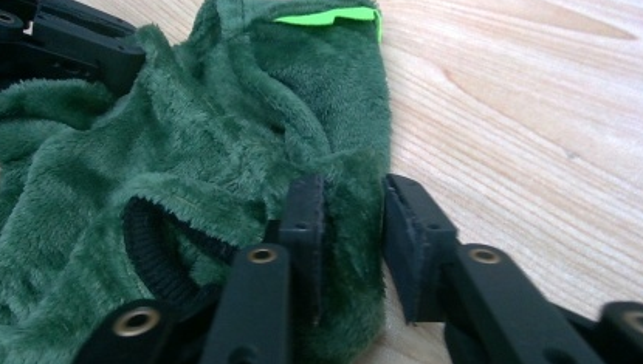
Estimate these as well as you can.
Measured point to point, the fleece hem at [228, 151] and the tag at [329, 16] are 3 inches apart.
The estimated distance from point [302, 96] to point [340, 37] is 1 inch.
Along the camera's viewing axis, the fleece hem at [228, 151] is 4 inches out.
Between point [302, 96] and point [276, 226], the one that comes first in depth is point [276, 226].
